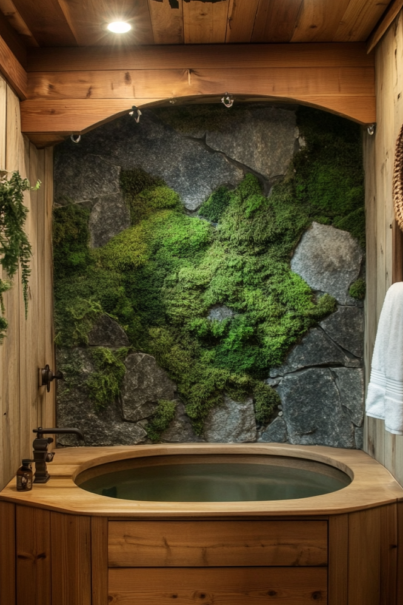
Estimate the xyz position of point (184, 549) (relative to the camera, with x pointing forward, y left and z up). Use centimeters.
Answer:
(203, 6, -85)

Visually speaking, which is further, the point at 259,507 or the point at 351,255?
the point at 351,255

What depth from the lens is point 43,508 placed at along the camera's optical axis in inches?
82.7

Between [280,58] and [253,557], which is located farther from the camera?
[280,58]

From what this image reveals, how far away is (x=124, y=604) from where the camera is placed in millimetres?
2023

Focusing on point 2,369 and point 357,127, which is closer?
point 2,369

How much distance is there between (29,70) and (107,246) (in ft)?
2.88

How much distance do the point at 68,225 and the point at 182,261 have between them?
0.60m

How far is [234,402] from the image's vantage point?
9.93ft

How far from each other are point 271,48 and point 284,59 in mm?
73

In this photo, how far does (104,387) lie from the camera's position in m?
2.99

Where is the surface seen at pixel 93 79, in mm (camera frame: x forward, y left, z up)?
(2612, 468, 957)

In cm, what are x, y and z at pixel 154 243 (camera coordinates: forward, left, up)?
(304, 24, 30)

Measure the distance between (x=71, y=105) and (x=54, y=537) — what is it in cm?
175

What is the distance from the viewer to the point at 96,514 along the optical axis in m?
2.04

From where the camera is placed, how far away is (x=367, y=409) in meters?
2.09

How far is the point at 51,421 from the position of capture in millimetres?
2928

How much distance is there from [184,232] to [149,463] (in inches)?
45.5

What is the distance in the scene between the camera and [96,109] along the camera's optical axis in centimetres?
260

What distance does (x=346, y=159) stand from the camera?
118 inches

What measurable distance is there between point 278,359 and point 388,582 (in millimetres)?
1176
